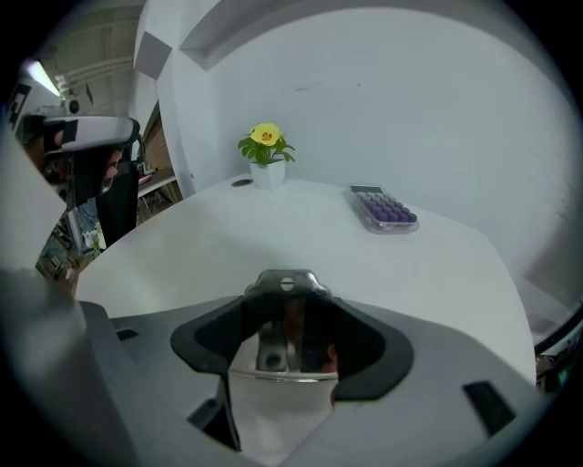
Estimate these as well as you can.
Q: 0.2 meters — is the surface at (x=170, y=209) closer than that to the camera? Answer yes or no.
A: no
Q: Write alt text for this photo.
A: A fisheye view past gripper jaws of a white table with a yellow flower in a white pot and a clear container of purple items.
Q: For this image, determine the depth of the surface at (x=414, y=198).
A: 0.333 meters
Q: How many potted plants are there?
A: Just one.
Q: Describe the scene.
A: A wide-angle camera looks past a gripper's jaws at a mostly empty white table against a white wall. Toward the back are a yellow flower in a white pot and a clear container of round purple items. A cluttered room is partly visible on the left, with a dark, robot-like shape in front of it.
